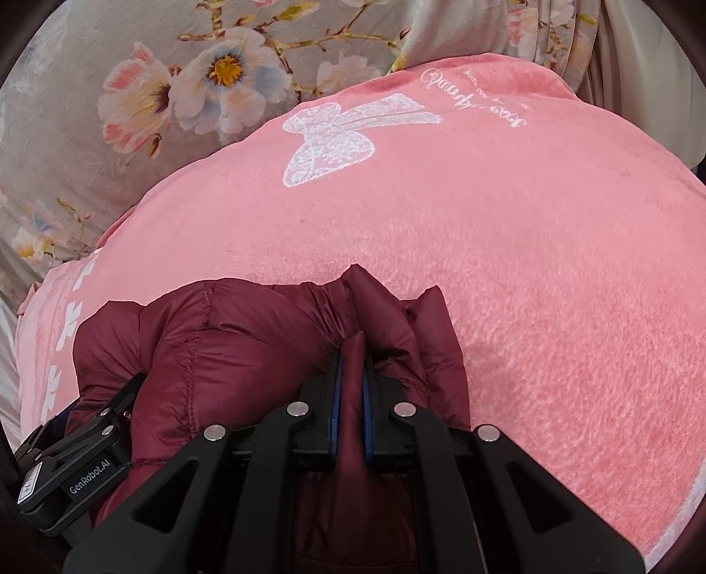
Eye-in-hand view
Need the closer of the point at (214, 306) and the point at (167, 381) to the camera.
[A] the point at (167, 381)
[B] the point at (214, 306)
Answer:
A
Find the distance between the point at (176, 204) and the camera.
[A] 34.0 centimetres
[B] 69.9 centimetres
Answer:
A
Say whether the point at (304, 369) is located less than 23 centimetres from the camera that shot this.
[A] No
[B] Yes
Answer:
B
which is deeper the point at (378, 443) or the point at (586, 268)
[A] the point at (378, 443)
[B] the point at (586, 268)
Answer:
B
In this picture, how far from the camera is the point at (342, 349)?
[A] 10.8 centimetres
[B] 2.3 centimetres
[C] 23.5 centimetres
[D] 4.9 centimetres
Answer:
A
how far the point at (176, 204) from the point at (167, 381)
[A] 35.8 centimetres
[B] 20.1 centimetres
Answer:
A
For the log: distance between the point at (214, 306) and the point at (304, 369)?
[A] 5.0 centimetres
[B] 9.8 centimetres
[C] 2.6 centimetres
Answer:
A
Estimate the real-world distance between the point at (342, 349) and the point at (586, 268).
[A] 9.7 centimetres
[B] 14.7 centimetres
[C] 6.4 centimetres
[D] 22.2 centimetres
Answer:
B
